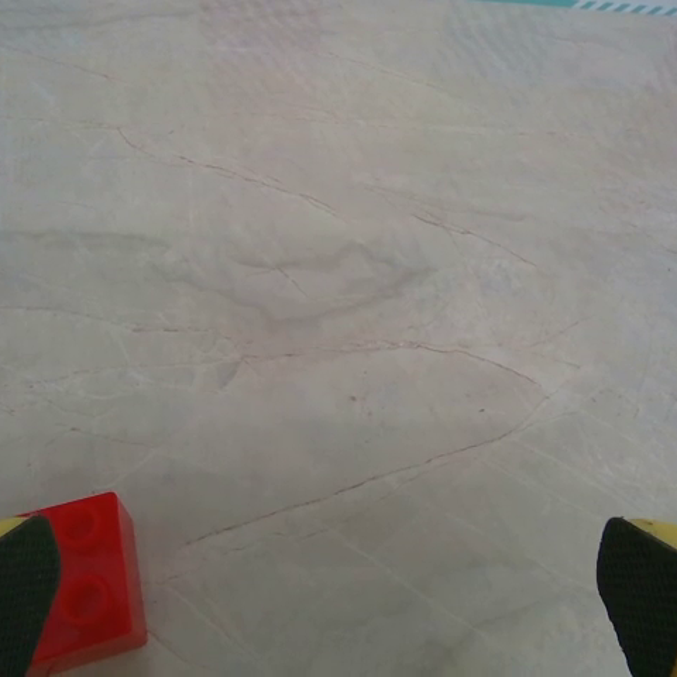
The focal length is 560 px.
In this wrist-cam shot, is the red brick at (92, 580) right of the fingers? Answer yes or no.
no
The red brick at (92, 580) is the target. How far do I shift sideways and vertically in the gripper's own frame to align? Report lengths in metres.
0.050 metres to the left / 0.026 metres down
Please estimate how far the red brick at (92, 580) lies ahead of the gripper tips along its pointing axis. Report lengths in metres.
0.016 metres
